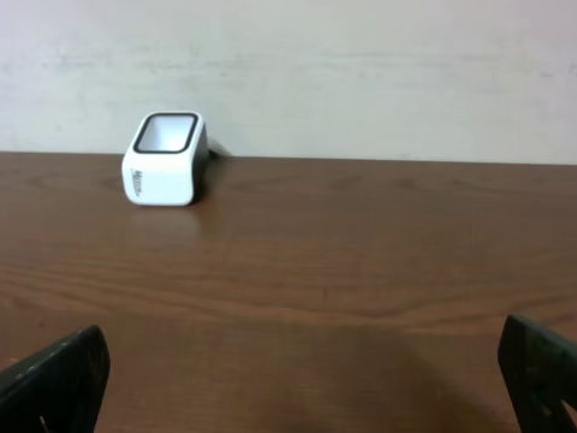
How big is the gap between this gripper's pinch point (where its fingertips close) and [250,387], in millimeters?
198

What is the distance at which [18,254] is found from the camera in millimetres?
416

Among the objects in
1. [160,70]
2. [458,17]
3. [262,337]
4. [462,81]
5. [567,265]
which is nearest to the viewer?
[262,337]

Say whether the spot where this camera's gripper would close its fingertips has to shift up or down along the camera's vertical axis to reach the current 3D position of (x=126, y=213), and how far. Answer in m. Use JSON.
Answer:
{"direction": "up", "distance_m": 0.038}

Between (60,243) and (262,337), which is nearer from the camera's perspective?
(262,337)

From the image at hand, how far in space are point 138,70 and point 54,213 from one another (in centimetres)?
23.3

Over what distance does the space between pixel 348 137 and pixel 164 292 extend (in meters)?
0.354

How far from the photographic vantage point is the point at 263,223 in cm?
45.5

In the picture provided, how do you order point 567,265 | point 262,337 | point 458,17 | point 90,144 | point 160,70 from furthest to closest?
point 90,144 > point 160,70 > point 458,17 > point 567,265 > point 262,337

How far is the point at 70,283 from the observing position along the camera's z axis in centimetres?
37.3

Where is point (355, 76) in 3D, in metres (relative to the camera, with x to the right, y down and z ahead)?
(0.092, -0.193, 0.534)

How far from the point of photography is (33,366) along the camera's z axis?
0.245 ft

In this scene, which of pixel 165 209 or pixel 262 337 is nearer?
pixel 262 337

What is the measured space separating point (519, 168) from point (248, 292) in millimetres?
448

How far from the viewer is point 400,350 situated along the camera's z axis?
295 mm

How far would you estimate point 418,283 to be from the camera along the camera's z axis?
0.359 m

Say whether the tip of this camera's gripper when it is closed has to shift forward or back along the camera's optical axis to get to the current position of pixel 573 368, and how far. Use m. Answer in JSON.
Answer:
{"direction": "back", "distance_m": 0.025}

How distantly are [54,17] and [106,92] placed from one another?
0.369 feet

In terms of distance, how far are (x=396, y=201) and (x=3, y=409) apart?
463 millimetres

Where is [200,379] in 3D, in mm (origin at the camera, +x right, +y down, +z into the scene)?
(-63, 116, 279)

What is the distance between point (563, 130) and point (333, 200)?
1.144 ft

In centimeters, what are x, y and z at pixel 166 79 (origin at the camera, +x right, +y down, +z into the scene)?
(-17.7, -19.8, 56.7)

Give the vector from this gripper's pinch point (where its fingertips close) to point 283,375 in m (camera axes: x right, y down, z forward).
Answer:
(-0.005, 0.080, 0.185)

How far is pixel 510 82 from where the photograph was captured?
0.514 metres

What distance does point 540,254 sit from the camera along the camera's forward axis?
389mm

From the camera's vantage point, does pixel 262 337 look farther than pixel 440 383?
Yes

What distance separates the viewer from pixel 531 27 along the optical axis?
477 millimetres
